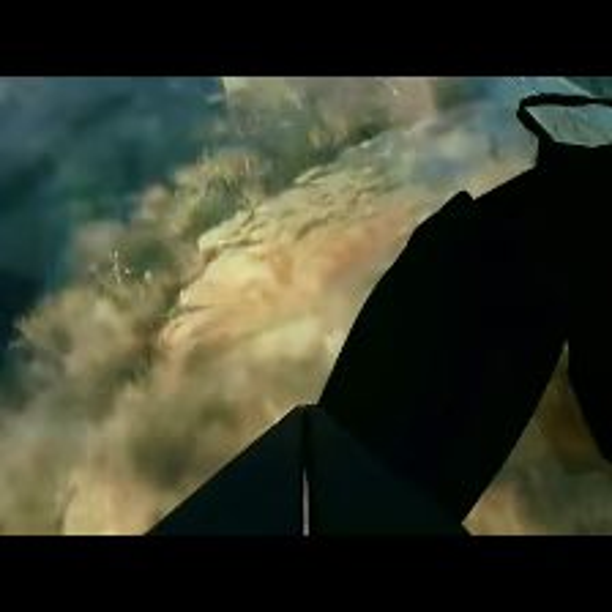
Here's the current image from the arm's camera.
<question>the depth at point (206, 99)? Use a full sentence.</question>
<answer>From the lens, point (206, 99) is about 49.2 cm away.</answer>
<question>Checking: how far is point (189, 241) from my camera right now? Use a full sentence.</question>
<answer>Point (189, 241) has a depth from the camera of 47.0 cm.</answer>
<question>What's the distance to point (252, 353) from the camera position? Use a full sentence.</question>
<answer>The distance between the camera and point (252, 353) comes out to 45.4 cm.</answer>
